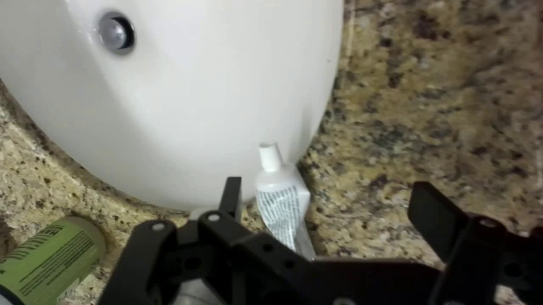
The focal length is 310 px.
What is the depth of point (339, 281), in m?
0.08
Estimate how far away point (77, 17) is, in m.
0.31
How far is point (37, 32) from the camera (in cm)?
30.1
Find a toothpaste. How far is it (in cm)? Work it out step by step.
Pixel: (283, 195)
Opposite edges: (257, 203), (309, 199)
Size in pixels = √((309 - 257)² + (203 - 199)²) = 52 px
Real size ≈ 4.1 cm
Depth = focal length × real size / size in pixels = 310 × 4.1 / 52 = 24.4 cm
